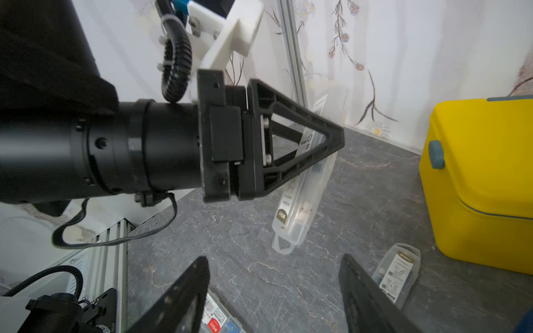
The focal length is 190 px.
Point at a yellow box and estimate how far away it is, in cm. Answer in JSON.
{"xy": [478, 192], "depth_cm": 22.2}
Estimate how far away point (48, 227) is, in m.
0.498
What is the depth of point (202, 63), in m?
0.124
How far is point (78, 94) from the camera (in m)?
0.088
